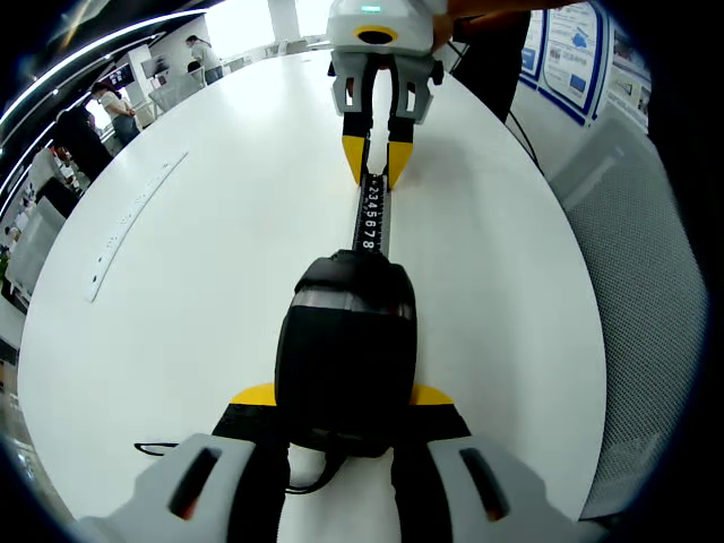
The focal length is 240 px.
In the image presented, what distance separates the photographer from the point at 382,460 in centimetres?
10.8

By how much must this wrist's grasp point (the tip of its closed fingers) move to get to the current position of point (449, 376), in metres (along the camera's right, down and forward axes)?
(0.058, 0.007, 0.016)

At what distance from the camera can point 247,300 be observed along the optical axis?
0.165 metres

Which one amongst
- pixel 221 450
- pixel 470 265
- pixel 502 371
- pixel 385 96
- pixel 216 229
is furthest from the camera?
pixel 385 96

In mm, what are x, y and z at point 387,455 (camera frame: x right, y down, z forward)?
(21, 108, 109)

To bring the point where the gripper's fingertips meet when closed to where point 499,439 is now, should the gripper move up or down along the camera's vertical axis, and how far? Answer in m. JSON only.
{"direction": "down", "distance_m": 0.051}

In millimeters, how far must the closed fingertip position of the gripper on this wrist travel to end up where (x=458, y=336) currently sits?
75

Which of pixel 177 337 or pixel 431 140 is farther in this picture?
pixel 431 140

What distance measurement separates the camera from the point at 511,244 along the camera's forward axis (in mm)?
181

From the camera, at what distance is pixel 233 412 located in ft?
0.233

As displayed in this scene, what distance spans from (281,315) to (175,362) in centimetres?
9.8

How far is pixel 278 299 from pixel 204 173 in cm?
23.7

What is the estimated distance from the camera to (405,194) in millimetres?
215

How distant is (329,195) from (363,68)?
0.126 metres

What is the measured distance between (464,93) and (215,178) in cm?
58.0

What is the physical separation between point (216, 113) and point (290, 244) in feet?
1.675

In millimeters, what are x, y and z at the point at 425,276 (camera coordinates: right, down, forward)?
(54, 3, 169)

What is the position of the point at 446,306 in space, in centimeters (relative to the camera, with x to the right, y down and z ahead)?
(6.6, 2.4, 15.6)

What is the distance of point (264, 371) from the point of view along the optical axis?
0.138 metres

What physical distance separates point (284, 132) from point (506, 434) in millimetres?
418

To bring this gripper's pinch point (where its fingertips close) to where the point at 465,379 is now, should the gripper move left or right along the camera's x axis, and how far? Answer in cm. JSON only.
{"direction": "right", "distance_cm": 6.9}

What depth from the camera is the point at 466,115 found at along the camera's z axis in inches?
13.00

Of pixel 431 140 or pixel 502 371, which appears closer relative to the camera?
pixel 502 371

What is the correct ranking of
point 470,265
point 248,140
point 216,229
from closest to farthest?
point 470,265
point 216,229
point 248,140

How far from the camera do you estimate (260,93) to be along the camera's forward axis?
1.500 feet

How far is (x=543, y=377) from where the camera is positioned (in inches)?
4.76

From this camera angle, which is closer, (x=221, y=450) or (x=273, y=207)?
(x=221, y=450)
